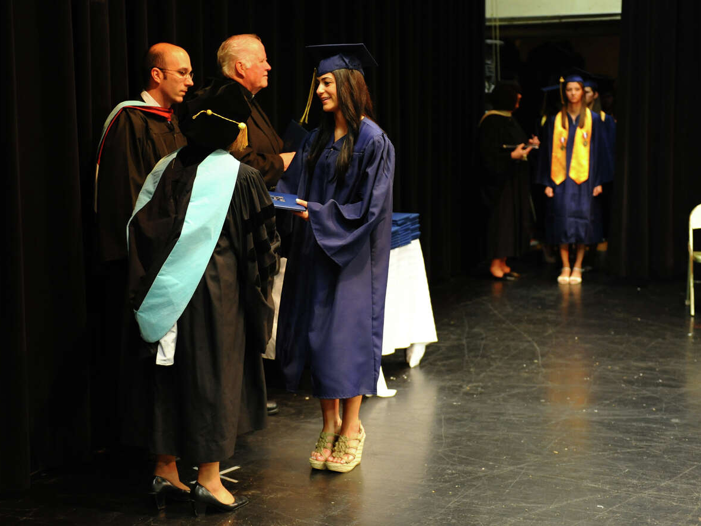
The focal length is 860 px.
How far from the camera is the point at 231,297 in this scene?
9.01 feet

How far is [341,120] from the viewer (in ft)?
10.4

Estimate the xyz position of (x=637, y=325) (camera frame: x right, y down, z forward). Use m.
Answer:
(1.91, 0.41, 5.71)

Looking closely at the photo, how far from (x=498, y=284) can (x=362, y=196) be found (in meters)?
4.58

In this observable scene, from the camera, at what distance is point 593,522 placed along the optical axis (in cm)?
274

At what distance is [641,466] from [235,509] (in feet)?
5.01

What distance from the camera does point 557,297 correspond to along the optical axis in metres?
6.76

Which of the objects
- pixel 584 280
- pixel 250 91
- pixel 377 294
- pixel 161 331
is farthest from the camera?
pixel 584 280

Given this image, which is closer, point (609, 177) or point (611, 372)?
point (611, 372)

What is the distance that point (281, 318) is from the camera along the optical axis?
10.7ft

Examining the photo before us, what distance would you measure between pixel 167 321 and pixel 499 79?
783 cm

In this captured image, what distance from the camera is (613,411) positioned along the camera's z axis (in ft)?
12.9

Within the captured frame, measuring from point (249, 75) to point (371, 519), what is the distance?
2.01m

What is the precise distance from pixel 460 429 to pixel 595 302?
315 cm

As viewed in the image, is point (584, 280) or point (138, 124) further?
point (584, 280)

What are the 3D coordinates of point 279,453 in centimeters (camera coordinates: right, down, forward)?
(-29, 77, 346)

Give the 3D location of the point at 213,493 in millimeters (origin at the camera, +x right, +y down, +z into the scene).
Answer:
(-456, 762, 2843)

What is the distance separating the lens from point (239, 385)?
2.79m

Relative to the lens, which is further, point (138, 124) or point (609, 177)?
point (609, 177)

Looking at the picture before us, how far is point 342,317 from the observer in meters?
3.10

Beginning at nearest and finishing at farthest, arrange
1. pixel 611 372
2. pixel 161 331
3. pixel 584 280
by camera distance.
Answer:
pixel 161 331, pixel 611 372, pixel 584 280

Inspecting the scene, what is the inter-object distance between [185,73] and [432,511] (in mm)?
1998

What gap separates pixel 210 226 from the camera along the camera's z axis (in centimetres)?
267
